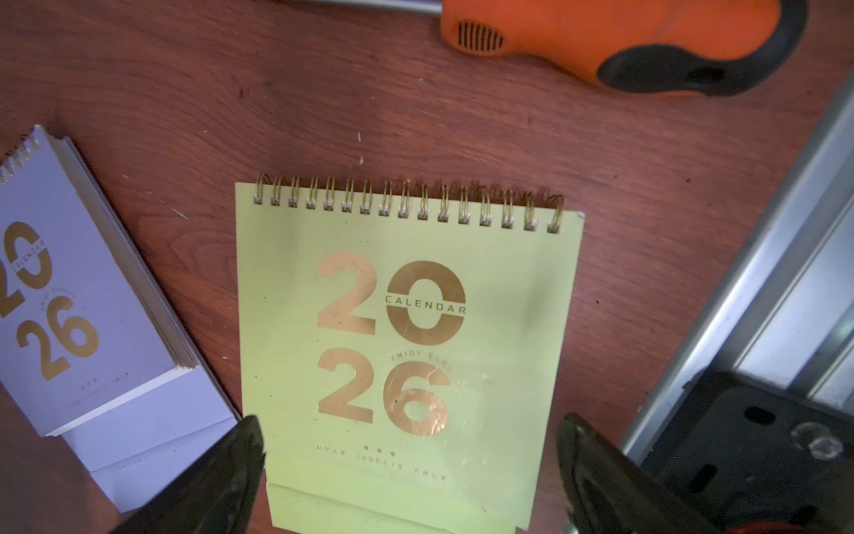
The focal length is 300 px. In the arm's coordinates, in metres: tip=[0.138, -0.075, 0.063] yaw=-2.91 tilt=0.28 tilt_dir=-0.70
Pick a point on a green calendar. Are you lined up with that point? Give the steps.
Green calendar: pixel (407, 324)
Going straight down, the gripper lands at: (432, 358)
Error right in the image ≈ -0.012 m
Error up in the image ≈ 0.014 m
Image right, in the arm's axes = (cos(yaw), sin(yaw)) = (cos(-2.91), sin(-2.91)) = (-0.973, -0.230)
Image up, in the arm's axes = (-sin(yaw), cos(yaw)) = (0.230, -0.973)
Move = error right * image right + error up * image up = -0.012 * (-0.973, -0.230) + 0.014 * (0.230, -0.973) = (0.015, -0.011) m
New position = tip + move = (0.138, -0.075) + (0.015, -0.011) = (0.153, -0.086) m
Distance to move = sqrt(0.015^2 + (-0.011)^2) = 0.019 m
Lined up (within 0.02 m)? 0.019 < 0.02, so yes
